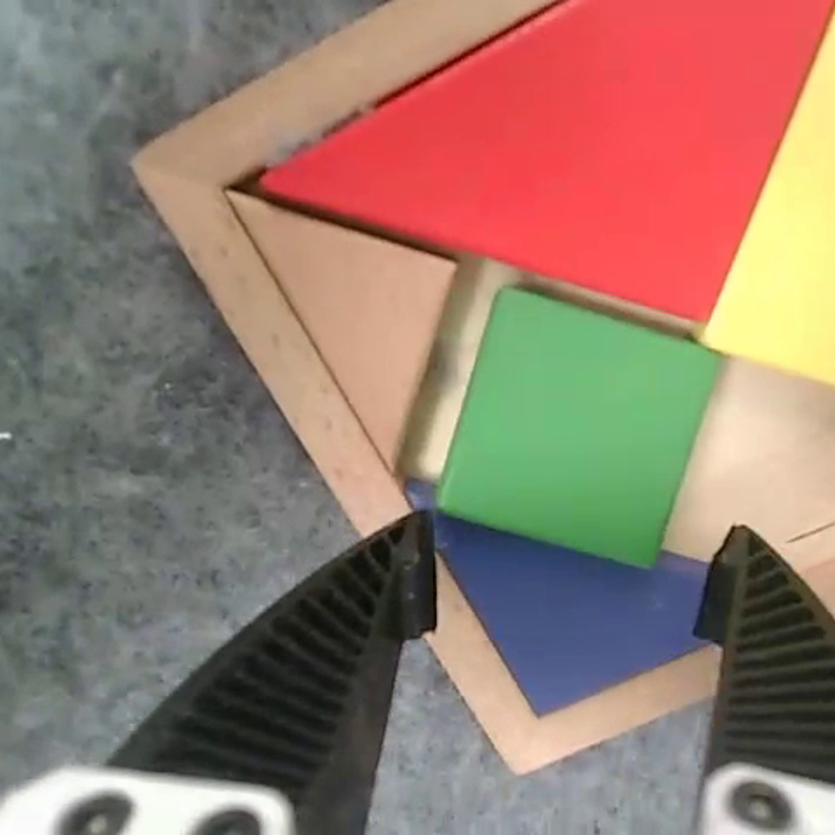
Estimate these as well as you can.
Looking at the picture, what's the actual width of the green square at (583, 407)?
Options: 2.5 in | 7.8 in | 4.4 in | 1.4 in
1.4 in

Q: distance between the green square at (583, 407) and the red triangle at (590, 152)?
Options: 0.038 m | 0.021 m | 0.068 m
0.038 m

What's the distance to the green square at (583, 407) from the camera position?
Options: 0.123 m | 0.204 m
0.123 m

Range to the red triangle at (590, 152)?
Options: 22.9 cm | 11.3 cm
11.3 cm

